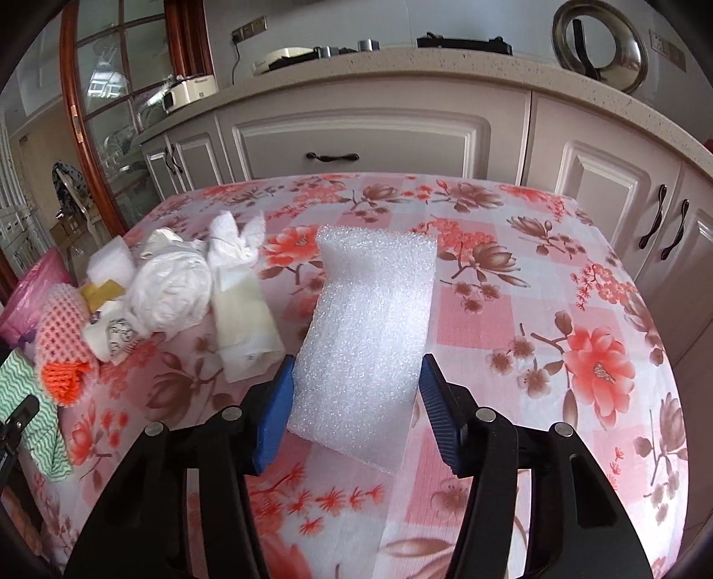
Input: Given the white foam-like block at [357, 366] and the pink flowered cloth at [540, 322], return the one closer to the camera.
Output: the white foam-like block
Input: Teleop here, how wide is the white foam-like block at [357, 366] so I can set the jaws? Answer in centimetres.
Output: approx. 5.5 centimetres
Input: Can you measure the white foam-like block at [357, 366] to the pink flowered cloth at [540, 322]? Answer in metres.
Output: approx. 0.146 metres
